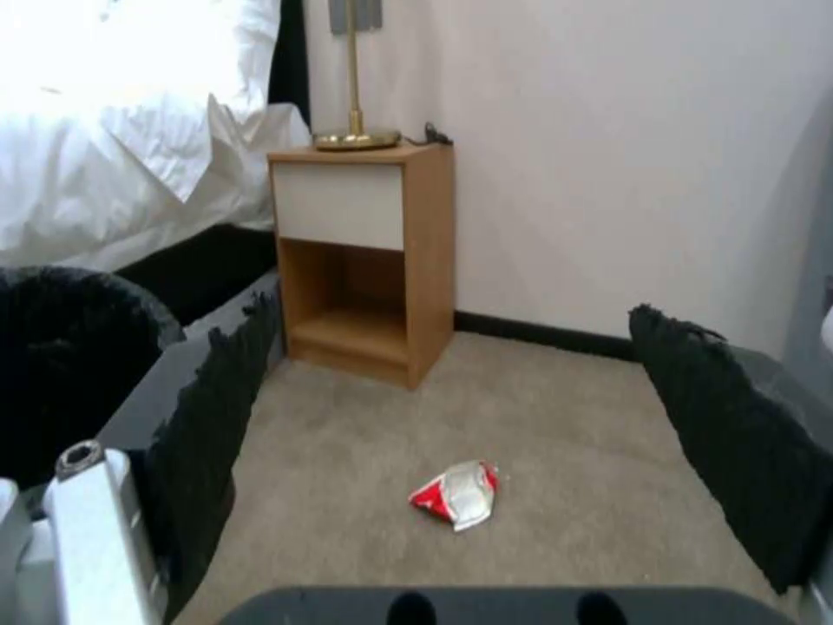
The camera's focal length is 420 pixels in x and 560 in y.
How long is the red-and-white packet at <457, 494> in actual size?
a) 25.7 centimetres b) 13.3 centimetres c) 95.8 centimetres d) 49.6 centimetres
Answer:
b
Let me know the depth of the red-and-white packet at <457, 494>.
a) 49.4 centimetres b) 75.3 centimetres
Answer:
b
